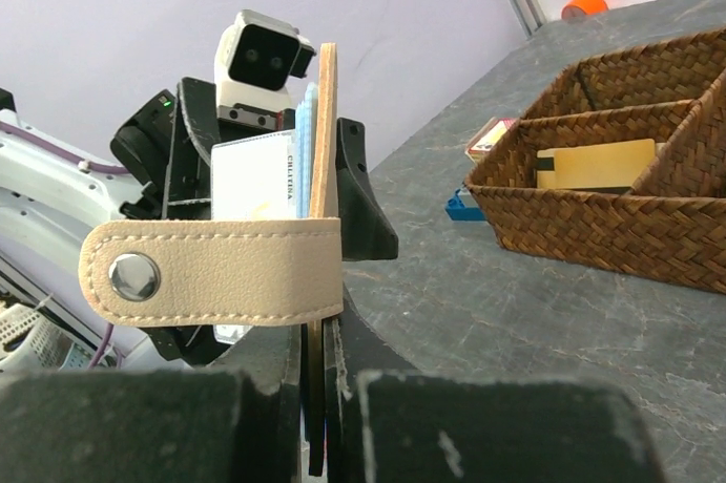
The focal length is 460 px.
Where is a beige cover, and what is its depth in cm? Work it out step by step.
Location: (249, 270)
Opposite edges: (79, 275), (341, 271)
Apparent size = √((341 − 79)² + (275 − 271)²) = 262 px
Physical size ≈ 5.1 cm
Distance from the camera = focal length × physical size ÷ apparent size = 460 × 5.1 ÷ 262 = 9.0 cm
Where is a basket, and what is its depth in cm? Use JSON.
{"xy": [670, 233], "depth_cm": 26.8}
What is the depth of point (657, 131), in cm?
33.3
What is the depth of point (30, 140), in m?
0.422
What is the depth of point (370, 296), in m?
0.510
